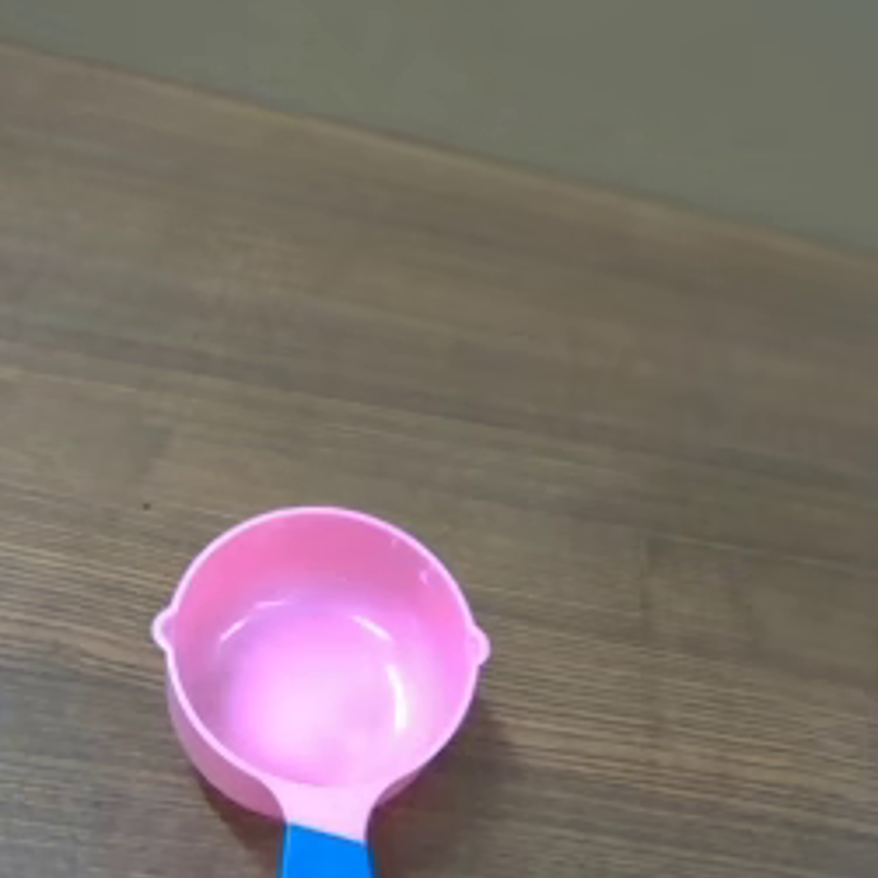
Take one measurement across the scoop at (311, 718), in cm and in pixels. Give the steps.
Real span ≈ 7.1 cm
Endpoints: (205, 774), (481, 630)
Span in the image = √((481 − 205)² + (774 − 630)²) = 311 px
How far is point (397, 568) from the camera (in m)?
0.293
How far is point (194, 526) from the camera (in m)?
0.338
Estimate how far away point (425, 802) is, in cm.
27.9
